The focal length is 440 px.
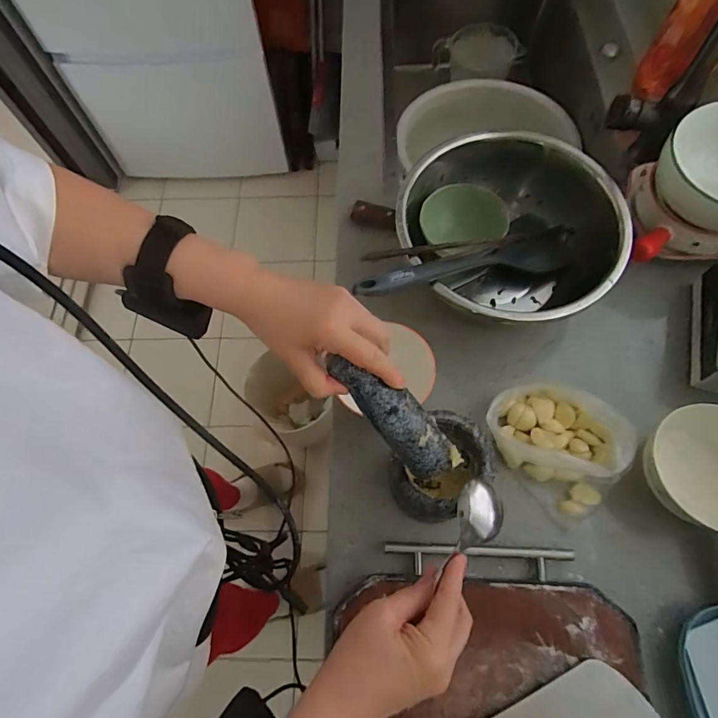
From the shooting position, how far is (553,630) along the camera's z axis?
42.7cm

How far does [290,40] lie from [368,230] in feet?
3.794

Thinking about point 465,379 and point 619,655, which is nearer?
point 619,655

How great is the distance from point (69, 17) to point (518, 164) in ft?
4.474

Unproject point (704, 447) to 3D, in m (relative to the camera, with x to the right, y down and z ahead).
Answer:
(0.379, 0.097, 0.483)

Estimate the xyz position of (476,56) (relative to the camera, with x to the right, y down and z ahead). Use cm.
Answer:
(28.3, -72.4, 107.4)

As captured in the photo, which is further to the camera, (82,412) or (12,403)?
(82,412)

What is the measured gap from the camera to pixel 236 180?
1.696 meters

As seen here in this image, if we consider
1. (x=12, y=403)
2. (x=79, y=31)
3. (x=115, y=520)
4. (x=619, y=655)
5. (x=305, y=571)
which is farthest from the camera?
(x=79, y=31)

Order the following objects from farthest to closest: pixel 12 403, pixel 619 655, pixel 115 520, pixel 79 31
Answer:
1. pixel 79 31
2. pixel 619 655
3. pixel 115 520
4. pixel 12 403

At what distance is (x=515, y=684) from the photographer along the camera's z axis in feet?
1.350

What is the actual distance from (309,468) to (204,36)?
123.9cm

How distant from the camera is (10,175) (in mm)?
282

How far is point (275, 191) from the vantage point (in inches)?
66.42

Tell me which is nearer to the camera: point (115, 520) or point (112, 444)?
point (115, 520)

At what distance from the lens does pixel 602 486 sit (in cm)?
49.1

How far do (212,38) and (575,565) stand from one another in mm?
1503

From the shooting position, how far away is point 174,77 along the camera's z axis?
4.438 ft

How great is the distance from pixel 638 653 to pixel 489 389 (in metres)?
0.301

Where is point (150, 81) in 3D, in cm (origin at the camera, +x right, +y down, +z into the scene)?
(-64.0, -85.0, 137.0)

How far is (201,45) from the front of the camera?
126.4 cm

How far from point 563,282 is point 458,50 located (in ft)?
2.606

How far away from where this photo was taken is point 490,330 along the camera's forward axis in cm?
59.2
